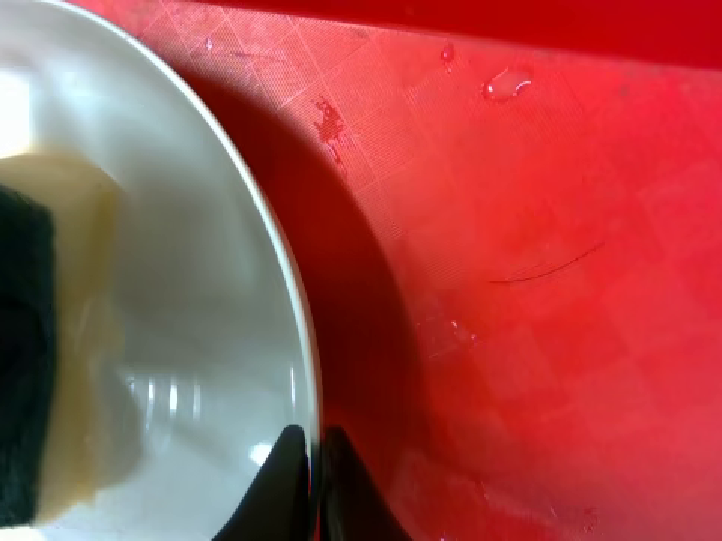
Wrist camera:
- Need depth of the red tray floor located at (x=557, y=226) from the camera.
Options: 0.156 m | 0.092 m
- 0.092 m
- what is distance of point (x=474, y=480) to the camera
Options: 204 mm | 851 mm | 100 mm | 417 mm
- 100 mm
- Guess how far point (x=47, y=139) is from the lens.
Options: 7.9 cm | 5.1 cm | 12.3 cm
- 12.3 cm
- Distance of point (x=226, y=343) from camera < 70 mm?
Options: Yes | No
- No
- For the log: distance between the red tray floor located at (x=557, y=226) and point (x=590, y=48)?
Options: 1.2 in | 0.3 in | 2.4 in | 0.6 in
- 1.2 in
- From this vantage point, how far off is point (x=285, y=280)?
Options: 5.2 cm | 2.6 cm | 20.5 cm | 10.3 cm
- 10.3 cm
